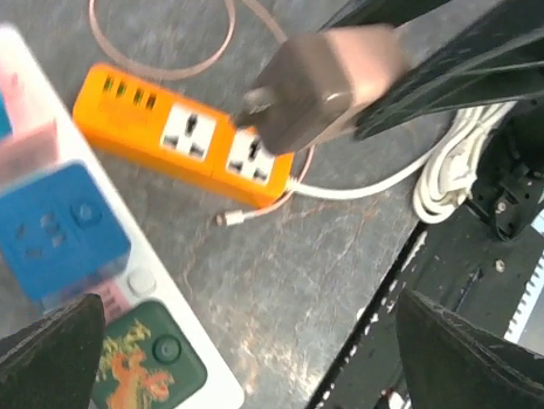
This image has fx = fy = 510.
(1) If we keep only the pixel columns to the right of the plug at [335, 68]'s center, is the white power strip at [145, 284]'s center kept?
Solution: no
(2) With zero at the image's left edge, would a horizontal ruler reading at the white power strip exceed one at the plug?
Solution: no
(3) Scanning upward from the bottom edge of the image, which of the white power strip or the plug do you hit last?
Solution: the plug
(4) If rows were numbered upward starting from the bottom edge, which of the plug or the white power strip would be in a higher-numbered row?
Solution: the plug
